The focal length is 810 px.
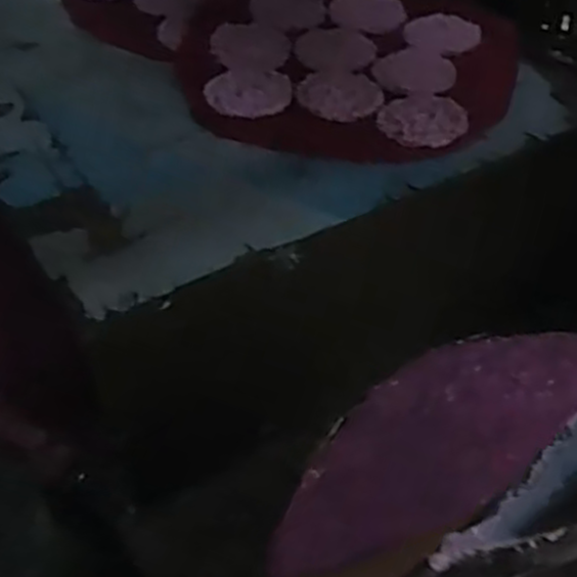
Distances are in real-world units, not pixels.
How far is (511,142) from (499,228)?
7.6 cm

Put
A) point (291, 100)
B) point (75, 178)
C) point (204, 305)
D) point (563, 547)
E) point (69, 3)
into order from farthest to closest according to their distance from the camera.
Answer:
point (69, 3), point (291, 100), point (75, 178), point (204, 305), point (563, 547)

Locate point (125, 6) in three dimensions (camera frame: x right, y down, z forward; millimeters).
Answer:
(-167, -291, 913)

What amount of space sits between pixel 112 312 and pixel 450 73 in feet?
1.39

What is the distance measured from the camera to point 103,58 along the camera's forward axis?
0.83m

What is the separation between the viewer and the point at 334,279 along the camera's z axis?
2.209 ft

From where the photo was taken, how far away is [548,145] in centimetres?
73.4

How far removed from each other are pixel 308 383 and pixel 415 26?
0.41 metres

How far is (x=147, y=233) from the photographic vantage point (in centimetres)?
64.7

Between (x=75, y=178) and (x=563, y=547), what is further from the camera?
(x=75, y=178)

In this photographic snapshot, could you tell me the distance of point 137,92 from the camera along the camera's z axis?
789 millimetres

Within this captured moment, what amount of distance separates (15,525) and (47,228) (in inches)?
35.95

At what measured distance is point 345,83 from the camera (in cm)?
79.8

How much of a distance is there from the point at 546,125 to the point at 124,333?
42.3 centimetres

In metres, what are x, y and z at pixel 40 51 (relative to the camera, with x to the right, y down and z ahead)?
(-0.241, -0.228, 0.859)

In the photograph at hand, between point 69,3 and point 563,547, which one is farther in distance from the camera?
point 69,3

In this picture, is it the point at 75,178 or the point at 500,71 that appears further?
the point at 500,71

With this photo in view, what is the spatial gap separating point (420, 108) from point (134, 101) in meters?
0.26

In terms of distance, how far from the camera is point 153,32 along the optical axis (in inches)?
34.23

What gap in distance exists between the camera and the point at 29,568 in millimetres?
1426

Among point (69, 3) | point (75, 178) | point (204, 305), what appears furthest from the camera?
point (69, 3)

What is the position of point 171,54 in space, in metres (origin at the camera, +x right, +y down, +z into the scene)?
(-0.111, -0.224, 0.839)

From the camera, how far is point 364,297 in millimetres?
692
